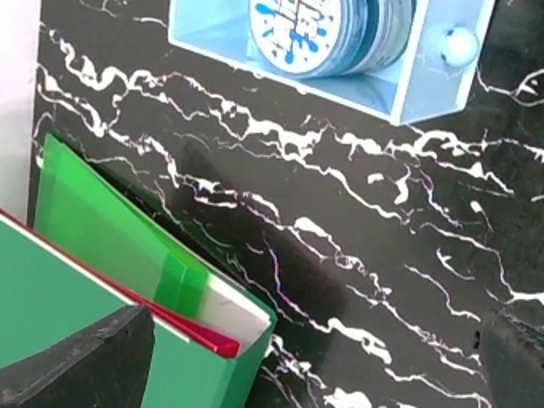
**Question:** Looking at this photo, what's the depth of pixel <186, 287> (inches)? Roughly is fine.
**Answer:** 19

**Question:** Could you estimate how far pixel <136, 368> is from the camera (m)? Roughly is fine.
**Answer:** 0.14

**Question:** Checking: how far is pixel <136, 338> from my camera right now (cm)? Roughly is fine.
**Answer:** 14

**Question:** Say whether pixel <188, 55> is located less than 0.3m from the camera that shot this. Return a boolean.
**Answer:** false

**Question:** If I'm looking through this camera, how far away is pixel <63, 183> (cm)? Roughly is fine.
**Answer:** 60

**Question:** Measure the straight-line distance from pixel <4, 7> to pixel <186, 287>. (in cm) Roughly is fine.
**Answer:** 30

